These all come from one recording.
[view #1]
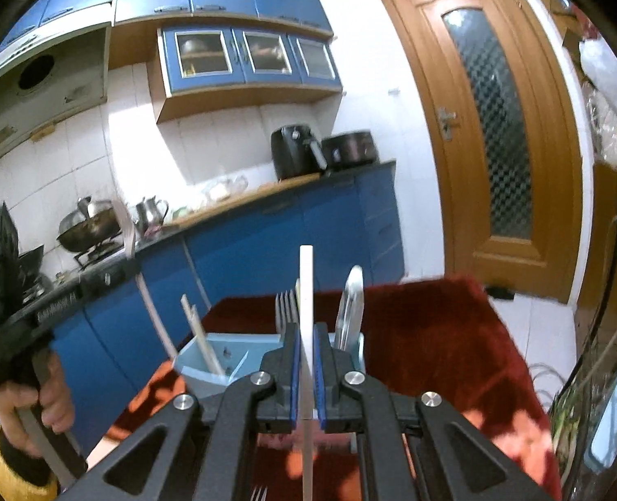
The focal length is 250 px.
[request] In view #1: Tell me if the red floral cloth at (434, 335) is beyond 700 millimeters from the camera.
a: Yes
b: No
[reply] b
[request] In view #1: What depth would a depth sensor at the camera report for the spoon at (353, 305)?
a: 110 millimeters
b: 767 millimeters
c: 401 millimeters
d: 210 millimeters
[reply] d
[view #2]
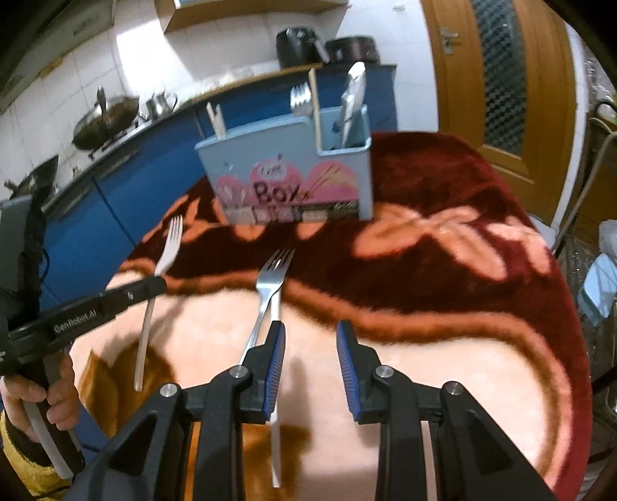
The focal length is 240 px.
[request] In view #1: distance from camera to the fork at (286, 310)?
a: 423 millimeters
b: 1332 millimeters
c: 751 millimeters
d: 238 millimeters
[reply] d
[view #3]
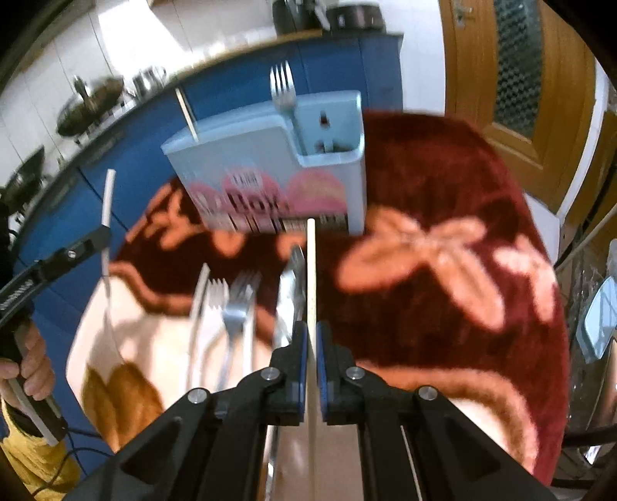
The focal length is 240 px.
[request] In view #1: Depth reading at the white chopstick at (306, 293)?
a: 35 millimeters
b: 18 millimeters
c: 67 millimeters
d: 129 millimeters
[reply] d
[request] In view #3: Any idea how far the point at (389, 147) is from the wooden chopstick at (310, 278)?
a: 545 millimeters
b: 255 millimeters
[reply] b
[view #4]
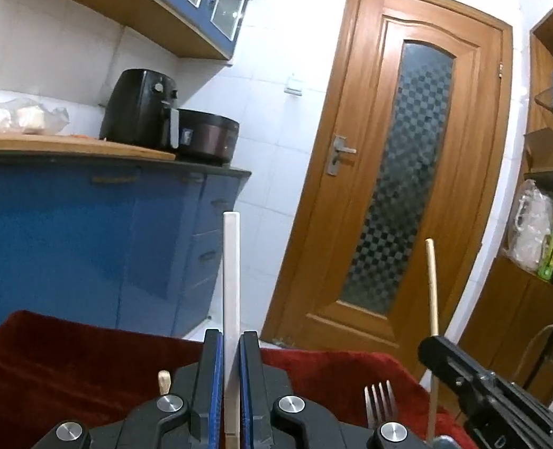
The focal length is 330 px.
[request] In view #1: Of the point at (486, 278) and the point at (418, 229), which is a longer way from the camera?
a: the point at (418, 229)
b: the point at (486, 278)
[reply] a
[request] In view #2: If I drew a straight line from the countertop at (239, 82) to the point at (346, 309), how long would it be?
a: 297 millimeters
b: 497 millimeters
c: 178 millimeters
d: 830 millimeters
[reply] d
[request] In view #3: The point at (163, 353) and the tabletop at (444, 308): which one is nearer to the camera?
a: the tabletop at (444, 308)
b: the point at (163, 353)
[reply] a
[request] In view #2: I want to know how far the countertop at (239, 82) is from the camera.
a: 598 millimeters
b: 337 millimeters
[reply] a
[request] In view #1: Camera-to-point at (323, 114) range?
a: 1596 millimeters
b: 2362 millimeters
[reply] a
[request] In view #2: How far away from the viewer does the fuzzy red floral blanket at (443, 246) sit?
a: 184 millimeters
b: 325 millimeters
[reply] a
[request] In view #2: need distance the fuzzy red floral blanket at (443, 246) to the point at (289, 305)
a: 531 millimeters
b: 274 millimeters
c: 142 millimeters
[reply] c
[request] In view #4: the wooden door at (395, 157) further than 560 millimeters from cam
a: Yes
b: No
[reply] a
